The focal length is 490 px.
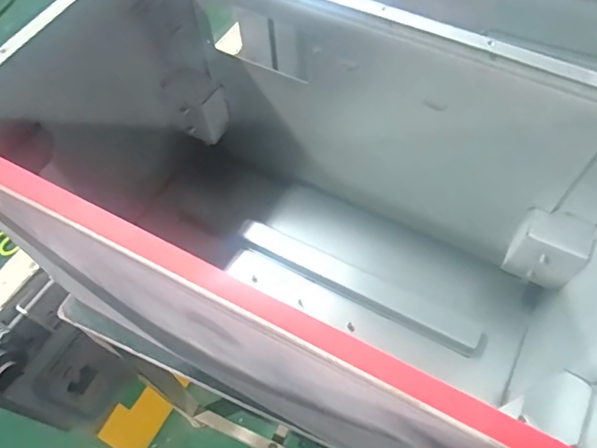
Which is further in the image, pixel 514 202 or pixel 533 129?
pixel 514 202

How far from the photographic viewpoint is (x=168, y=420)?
1.253 metres

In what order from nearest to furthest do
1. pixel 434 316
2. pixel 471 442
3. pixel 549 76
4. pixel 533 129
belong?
pixel 471 442, pixel 549 76, pixel 533 129, pixel 434 316

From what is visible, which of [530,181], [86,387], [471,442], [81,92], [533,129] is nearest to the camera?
[471,442]

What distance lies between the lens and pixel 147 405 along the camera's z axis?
1.270m

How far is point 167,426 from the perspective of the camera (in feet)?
4.098

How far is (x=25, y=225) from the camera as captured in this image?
403mm

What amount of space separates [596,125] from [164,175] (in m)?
0.526

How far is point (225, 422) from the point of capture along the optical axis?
45.29 inches

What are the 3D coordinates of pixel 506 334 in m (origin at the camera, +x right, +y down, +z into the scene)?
(0.263, 0.141, 0.612)

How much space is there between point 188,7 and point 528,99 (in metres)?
0.374

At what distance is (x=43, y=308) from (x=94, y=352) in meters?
0.183

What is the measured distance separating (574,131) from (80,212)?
0.408 m

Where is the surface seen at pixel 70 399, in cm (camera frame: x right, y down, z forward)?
(-38.5, 29.9, 81.7)

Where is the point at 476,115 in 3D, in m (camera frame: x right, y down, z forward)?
(0.169, -0.102, 0.470)

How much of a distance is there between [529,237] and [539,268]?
45 millimetres

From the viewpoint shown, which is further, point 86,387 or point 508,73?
point 86,387

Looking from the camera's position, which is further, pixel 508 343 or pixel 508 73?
pixel 508 343

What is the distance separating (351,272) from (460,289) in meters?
0.148

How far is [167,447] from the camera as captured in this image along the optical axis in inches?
48.56

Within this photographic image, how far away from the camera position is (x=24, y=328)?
2.161 ft

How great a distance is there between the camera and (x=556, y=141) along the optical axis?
1.464ft

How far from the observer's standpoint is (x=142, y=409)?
127.0 cm
